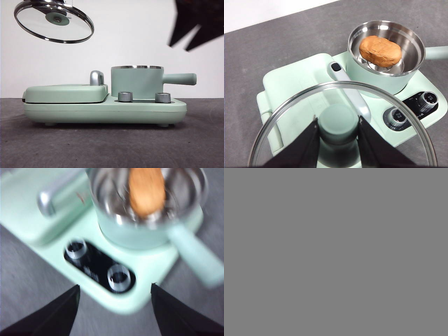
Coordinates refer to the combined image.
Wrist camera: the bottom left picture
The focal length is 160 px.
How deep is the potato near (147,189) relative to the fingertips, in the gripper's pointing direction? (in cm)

12.3 centimetres in the pointing direction.

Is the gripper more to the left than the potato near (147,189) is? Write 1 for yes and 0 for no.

1

